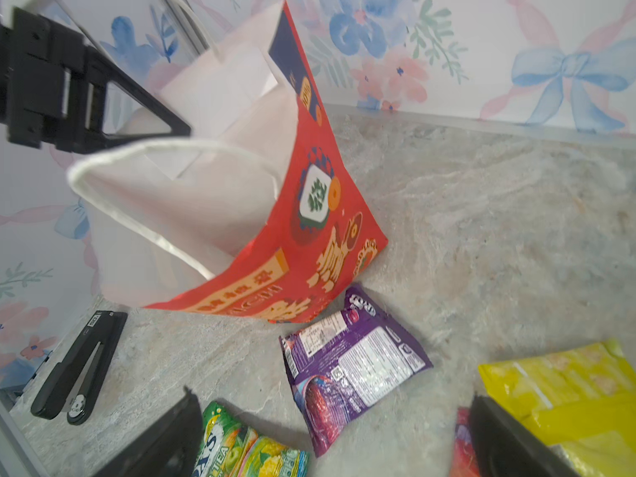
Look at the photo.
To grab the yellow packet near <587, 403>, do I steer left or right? right
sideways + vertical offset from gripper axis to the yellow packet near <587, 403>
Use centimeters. 21.8 right / 13.1 down
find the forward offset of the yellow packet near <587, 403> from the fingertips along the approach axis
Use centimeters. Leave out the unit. 9.7
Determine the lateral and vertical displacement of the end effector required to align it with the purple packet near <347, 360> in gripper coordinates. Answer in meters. 0.015 right / 0.156 down
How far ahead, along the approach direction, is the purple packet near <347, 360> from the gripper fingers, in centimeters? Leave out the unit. 16.8
